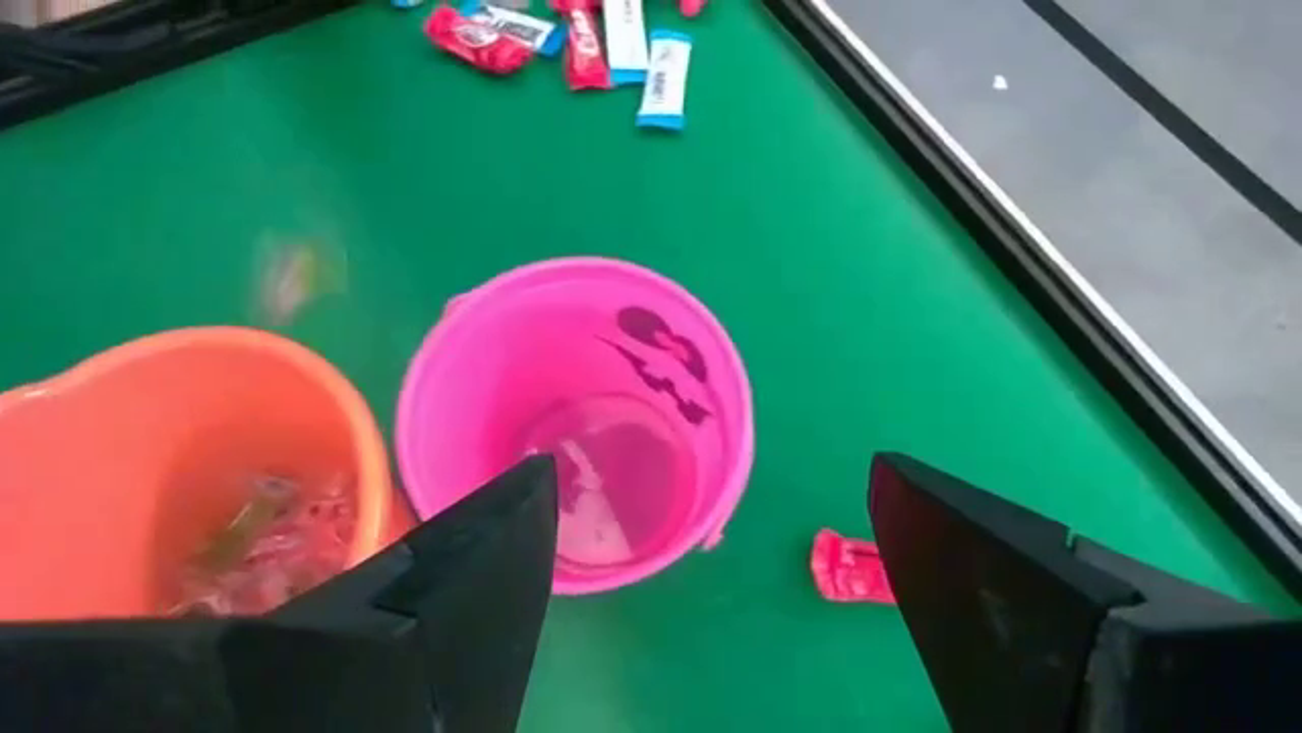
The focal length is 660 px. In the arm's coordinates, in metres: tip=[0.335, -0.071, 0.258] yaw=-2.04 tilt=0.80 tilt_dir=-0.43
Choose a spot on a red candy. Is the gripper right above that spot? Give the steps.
Red candy: pixel (851, 571)
Going straight down, the gripper lands at: (700, 618)
Offset right in the image ≈ 0.077 m
Offset up in the image ≈ 0.022 m
Image right, in the arm's axes = (cos(yaw), sin(yaw)) = (cos(-2.04), sin(-2.04)) = (-0.452, -0.892)
Image up, in the arm's axes = (-sin(yaw), cos(yaw)) = (0.892, -0.452)
Move = offset right × image right + offset up × image up = 0.077 × (-0.452, -0.892) + 0.022 × (0.892, -0.452) = (-0.015, -0.079) m
Goal = tip + move = (0.335, -0.071) + (-0.015, -0.079) = (0.320, -0.150) m
Distance to move = √((-0.015)² + (-0.079)²) = 0.080 m
Lined up (within 0.02 m)? 0.080 ≥ 0.02, so no
